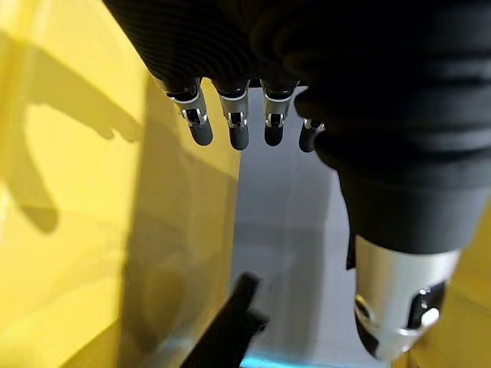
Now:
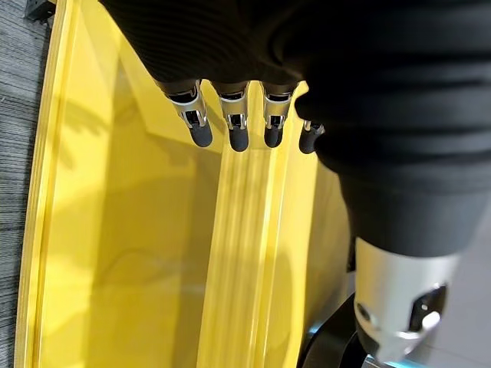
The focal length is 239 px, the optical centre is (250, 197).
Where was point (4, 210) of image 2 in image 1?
out of view
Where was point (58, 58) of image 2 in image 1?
out of view
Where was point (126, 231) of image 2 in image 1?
out of view
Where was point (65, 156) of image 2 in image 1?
out of view
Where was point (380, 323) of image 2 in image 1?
on the gripper
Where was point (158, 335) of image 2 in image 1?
out of view
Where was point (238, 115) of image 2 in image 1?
on the gripper
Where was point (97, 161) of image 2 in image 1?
out of view
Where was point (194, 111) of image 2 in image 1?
on the gripper
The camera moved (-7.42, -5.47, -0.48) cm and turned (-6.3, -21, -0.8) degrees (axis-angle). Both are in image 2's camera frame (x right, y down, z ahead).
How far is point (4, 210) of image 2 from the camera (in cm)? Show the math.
Match in image 1: out of view, so can't triangulate
Estimated depth ≈ 41.2 cm
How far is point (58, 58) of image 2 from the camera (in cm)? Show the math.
Match in image 1: out of view, so can't triangulate
Estimated depth ≈ 37.7 cm
